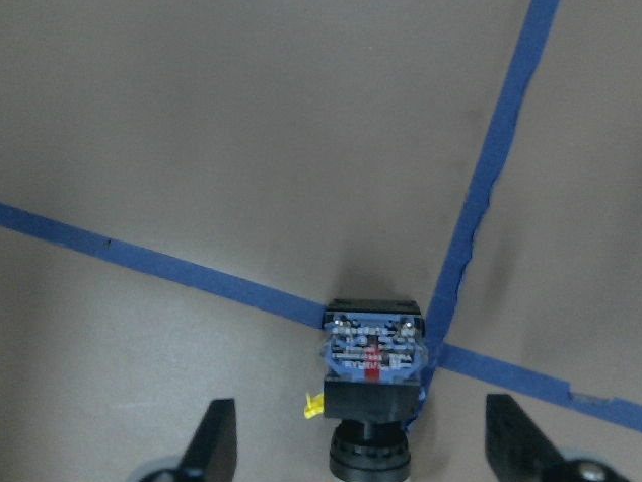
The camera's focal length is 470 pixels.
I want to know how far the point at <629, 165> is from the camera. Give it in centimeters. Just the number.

17.3

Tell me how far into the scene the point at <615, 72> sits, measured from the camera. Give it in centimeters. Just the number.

17.2

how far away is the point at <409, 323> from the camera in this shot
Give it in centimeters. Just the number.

15.9

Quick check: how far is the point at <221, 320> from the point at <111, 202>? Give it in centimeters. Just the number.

6.8

